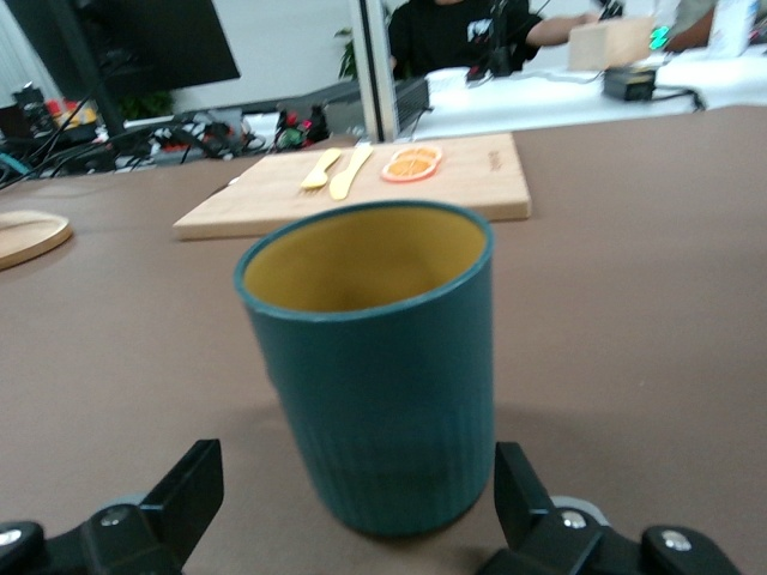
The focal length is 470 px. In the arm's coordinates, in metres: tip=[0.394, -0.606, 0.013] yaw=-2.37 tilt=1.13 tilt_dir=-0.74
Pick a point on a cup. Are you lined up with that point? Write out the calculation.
Cup: pixel (370, 359)
Where the gripper would land if lowered vertically: (366, 501)
Error right in the picture ≈ 0.014 m
Error up in the picture ≈ -0.016 m (measured parallel to the ground, though from here the point appears above the landing spot)
Picture right, in the arm's axes = (cos(yaw), sin(yaw)) = (cos(-2.37), sin(-2.37)) = (-0.717, -0.697)
Picture up, in the arm's axes = (-sin(yaw), cos(yaw)) = (0.697, -0.717)
Move = error right * picture right + error up * picture up = 0.014 * (-0.717, -0.697) + (-0.016) * (0.697, -0.717) = (-0.021, 0.002) m
Goal = tip + move = (0.394, -0.606) + (-0.021, 0.002) = (0.373, -0.604) m
Length of the move = sqrt((-0.021)^2 + 0.002^2) = 0.021 m
Lined up (within 0.02 m)? 0.021 >= 0.02, so no
